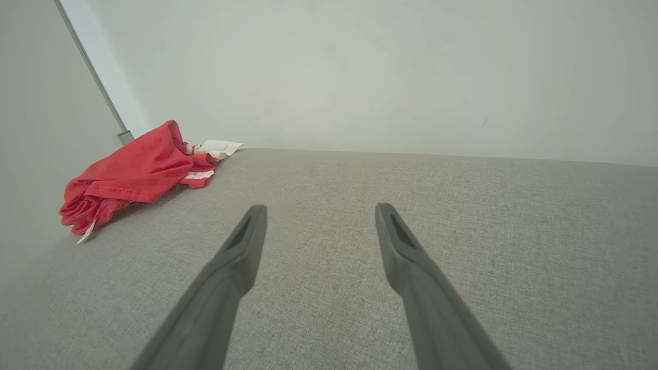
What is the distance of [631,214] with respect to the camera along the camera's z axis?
8.38 inches

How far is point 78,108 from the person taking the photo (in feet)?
2.871

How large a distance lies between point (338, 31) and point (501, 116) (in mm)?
347

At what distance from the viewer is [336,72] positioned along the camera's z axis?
1.943 ft

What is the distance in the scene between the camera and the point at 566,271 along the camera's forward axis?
18.1 cm

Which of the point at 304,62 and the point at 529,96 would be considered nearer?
the point at 529,96

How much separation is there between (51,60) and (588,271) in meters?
1.289

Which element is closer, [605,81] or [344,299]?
[344,299]

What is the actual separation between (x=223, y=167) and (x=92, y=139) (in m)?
0.734

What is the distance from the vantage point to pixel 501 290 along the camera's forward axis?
0.180 metres

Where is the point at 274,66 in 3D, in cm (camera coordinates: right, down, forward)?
(-12.9, -28.1, 66.3)

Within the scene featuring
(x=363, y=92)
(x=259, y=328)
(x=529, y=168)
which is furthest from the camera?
(x=363, y=92)

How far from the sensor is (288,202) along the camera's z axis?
13.23 inches

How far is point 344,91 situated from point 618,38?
1.451ft

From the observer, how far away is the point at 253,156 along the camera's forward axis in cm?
55.1

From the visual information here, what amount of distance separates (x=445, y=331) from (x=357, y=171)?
0.330 m

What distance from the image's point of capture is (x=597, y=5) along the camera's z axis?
360mm

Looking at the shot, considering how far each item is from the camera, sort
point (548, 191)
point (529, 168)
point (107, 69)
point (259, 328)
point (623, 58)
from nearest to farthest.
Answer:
point (259, 328) → point (548, 191) → point (529, 168) → point (623, 58) → point (107, 69)

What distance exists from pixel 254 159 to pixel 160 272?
0.286 metres

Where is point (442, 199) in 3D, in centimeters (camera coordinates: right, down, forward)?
(12.0, 1.5, 28.4)

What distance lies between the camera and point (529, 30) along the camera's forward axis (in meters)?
0.411

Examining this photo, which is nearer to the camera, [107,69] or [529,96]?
[529,96]

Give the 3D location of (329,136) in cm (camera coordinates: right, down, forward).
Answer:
(0.2, -11.8, 67.7)
